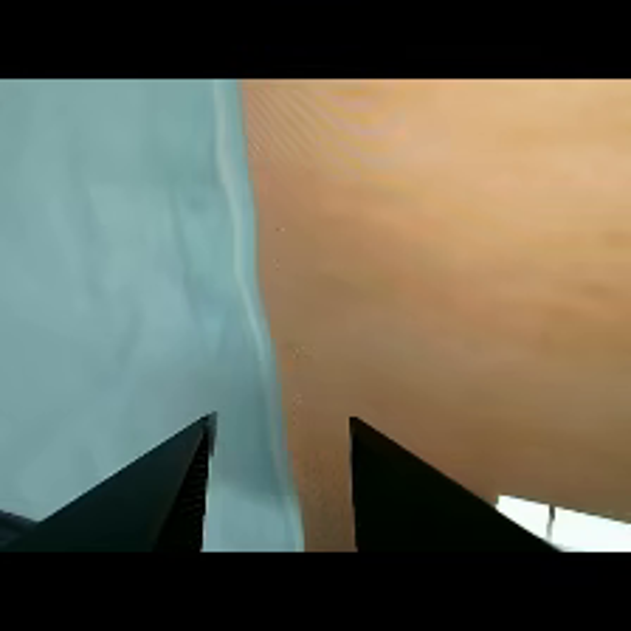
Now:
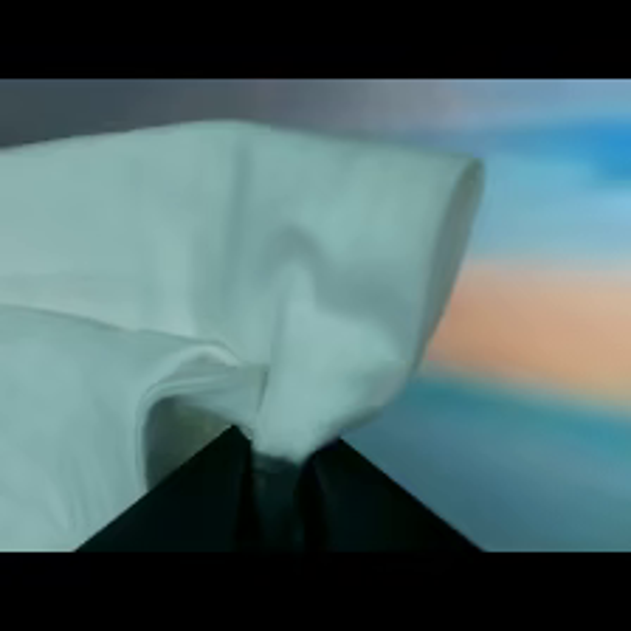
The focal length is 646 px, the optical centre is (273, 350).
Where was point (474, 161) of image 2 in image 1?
out of view
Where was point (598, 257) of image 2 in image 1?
out of view
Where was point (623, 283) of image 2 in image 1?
out of view
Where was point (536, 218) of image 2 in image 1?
out of view
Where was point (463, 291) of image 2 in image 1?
out of view
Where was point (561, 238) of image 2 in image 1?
out of view
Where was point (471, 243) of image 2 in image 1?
out of view
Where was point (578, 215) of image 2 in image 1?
out of view
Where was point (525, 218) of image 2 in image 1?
out of view
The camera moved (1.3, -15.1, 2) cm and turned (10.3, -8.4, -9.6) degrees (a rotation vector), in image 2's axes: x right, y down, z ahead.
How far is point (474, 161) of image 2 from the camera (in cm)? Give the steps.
Match in image 1: out of view, so can't triangulate
Depth ~ 15.5 cm
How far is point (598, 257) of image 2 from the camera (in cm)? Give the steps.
Match in image 1: out of view, so can't triangulate
Depth ~ 14.1 cm
